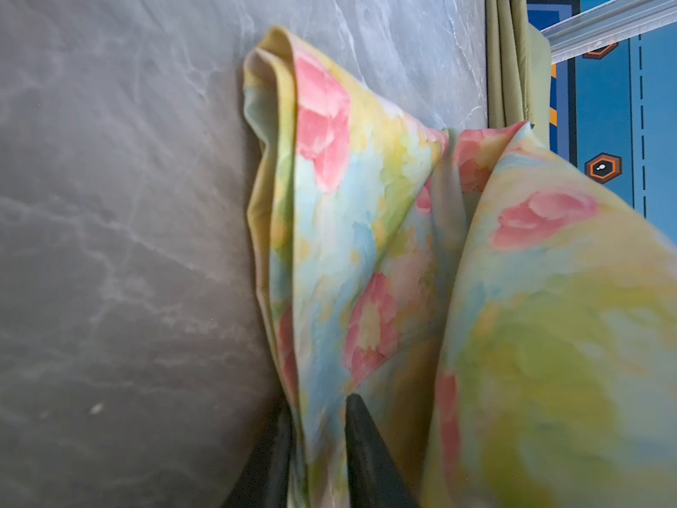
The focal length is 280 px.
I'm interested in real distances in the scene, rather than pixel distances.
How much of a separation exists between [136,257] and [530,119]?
1.245 ft

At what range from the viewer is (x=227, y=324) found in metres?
0.082

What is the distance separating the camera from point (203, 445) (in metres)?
0.077

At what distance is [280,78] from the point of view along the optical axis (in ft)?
0.237

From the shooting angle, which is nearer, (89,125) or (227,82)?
(89,125)

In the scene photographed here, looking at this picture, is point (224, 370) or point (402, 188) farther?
point (402, 188)

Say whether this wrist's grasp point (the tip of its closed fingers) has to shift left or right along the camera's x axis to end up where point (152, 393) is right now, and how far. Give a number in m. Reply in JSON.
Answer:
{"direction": "left", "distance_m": 0.038}

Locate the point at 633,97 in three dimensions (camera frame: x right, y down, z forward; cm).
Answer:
(46.4, -23.1, 47.7)

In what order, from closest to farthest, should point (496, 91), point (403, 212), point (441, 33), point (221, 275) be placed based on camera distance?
1. point (221, 275)
2. point (403, 212)
3. point (441, 33)
4. point (496, 91)

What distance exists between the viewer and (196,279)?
2.95 inches

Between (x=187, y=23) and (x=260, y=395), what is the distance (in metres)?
0.103

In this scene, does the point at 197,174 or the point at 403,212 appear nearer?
the point at 197,174

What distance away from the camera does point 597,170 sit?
50.1 cm

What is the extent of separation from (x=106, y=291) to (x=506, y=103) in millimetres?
377

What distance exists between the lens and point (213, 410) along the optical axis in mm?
79

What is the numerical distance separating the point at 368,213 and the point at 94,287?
3.21 inches

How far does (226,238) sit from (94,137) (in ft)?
0.120

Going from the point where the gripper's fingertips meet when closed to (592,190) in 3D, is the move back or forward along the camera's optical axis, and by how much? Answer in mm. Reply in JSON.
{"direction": "forward", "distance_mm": 32}

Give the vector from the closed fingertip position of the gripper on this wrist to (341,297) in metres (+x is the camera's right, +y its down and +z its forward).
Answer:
(0.008, -0.036, 0.002)

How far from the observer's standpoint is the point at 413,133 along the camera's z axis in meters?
0.129

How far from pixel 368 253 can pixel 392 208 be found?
0.022m

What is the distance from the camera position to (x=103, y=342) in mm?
59

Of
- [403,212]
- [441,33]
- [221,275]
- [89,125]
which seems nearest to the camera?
[89,125]

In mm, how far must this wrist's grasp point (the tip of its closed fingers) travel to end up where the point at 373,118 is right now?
97

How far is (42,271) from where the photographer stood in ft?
0.168

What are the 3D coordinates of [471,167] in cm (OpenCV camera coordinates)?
(7.5, -4.6, 16.7)

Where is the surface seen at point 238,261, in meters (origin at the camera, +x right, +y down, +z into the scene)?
(-0.031, 0.002, 0.085)
